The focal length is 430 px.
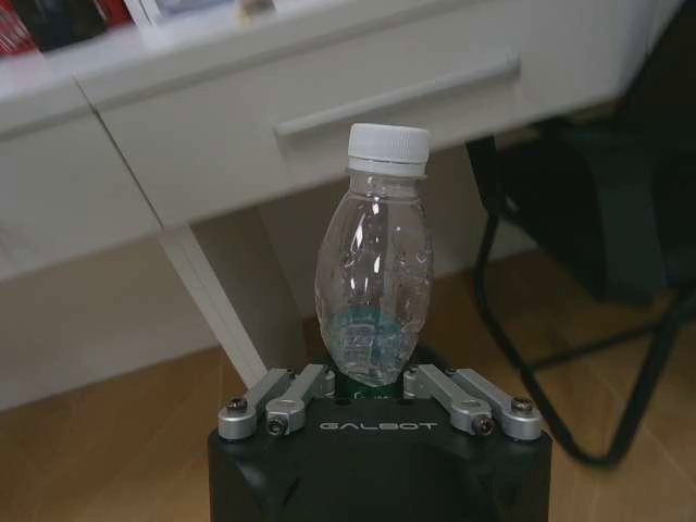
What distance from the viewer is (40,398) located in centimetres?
118.0

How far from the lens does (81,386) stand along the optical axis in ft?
3.871

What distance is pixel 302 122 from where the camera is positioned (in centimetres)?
37.9

